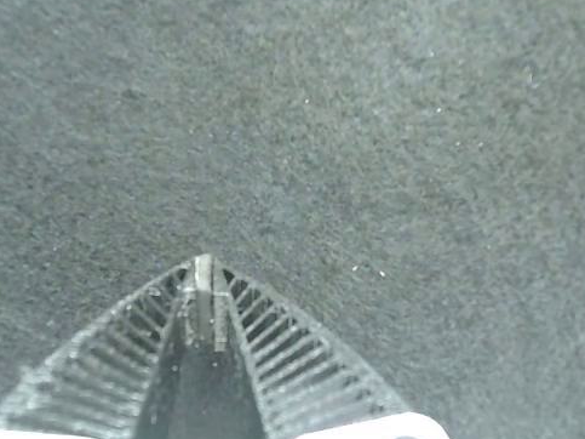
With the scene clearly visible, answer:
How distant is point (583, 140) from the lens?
134mm

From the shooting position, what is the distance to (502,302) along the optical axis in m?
0.134

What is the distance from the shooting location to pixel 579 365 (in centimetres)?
13.6

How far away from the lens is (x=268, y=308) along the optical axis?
0.109m

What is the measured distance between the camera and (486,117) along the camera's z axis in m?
0.132

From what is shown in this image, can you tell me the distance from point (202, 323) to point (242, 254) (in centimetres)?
1.9

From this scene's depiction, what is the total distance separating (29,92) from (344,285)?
3.38 inches

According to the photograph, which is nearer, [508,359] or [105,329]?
[105,329]

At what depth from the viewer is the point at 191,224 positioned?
5.01 inches

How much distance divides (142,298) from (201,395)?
0.032 m

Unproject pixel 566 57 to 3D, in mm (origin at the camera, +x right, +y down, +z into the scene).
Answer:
(64, -38, 133)

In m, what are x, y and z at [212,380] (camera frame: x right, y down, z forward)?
(-0.018, 0.036, 0.126)

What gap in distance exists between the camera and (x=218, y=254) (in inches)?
5.02

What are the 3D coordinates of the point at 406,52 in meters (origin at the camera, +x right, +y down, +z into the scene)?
(0.027, -0.039, 0.130)

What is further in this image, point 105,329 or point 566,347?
point 566,347

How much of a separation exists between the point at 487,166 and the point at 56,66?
0.339 feet

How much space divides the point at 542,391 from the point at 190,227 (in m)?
0.090

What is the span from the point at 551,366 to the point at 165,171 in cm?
10.1

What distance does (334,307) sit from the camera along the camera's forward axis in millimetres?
131

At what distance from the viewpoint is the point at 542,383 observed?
0.136 m
